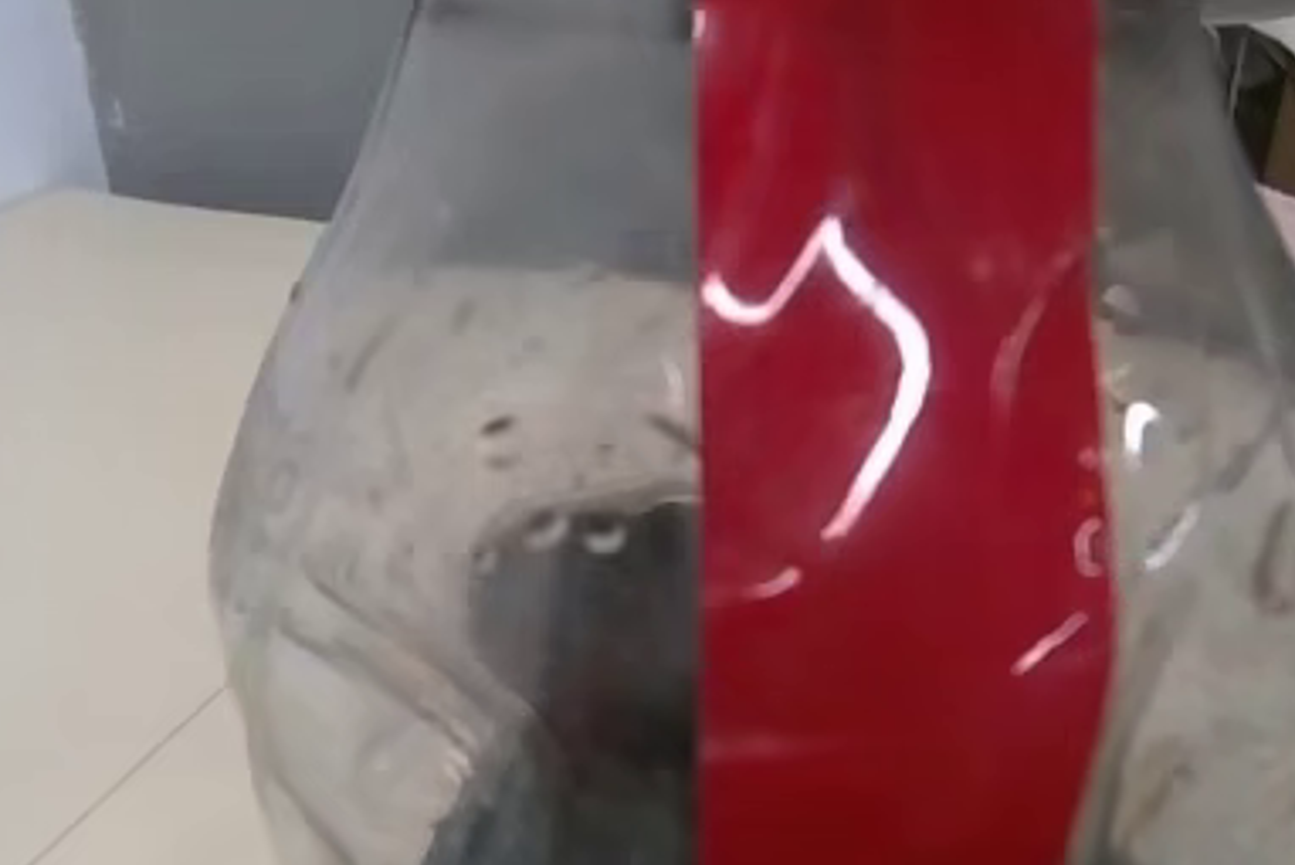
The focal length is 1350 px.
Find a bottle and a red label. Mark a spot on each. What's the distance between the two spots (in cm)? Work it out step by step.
Bottle: at (815, 598), depth ≈ 6.0 cm
Red label: at (906, 608), depth ≈ 5.9 cm
Gap across the image ≈ 0.4 cm
Depth gap = 6.0 - 5.9 = 0.1 cm
Distance = √(gap across the image² + depth gap²) = √(0.4² + 0.1²) = 0.4 cm
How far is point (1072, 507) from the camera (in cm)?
6.0
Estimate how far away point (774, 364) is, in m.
0.060
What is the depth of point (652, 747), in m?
0.066
